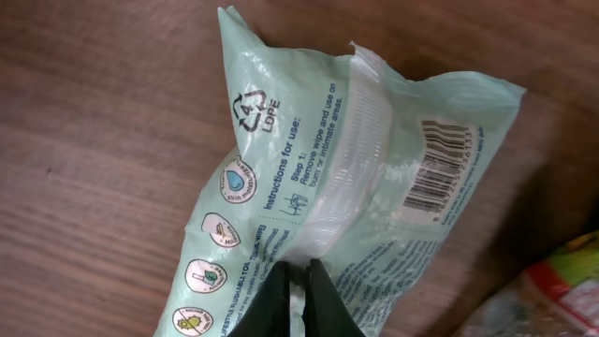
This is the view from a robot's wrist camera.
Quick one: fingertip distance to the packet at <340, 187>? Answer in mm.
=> Roughly 34 mm.
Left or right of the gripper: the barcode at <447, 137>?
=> Right.
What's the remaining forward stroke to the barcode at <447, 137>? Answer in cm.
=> Roughly 0.6 cm.
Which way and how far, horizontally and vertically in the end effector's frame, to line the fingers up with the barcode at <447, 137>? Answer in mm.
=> Right by 41 mm, up by 44 mm.
